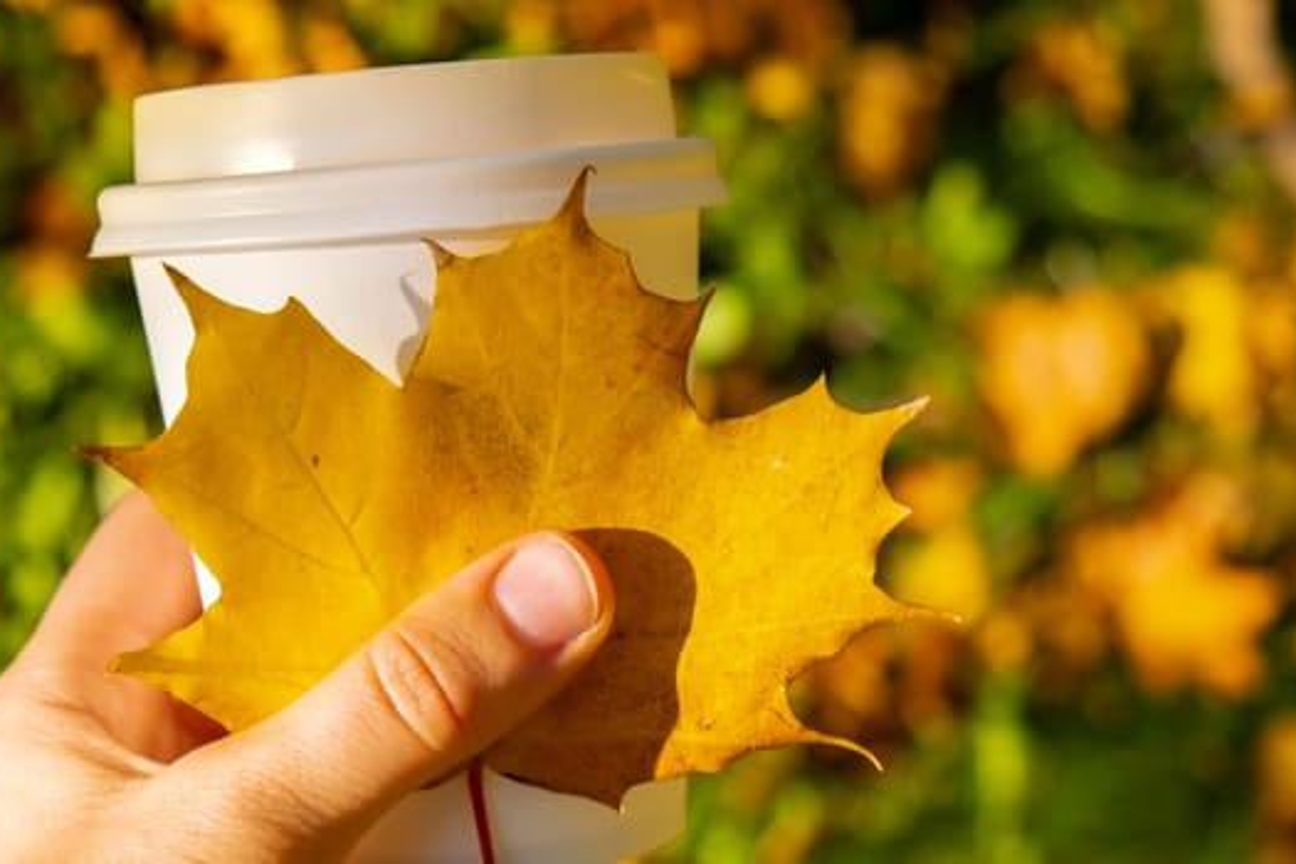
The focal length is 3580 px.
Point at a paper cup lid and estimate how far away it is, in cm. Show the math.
Position in the image: (403, 154)
Opposite edges: (102, 193), (709, 144)
Size in the image = √((709 - 102)² + (193 - 144)²) = 609 px
True size ≈ 8.7 cm
Depth = focal length × true size / size in the image = 3580 × 8.7 / 609 = 51.1 cm
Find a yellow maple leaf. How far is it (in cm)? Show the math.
Position in the image: (502, 472)
Opposite edges: (95, 450), (924, 613)
Size in the image = √((924 - 95)² + (613 - 450)²) = 845 px
True size ≈ 12.1 cm
Depth = focal length × true size / size in the image = 3580 × 12.1 / 845 = 51.3 cm
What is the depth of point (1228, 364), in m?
0.77
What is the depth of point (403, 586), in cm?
52.0
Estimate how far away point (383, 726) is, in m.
0.50
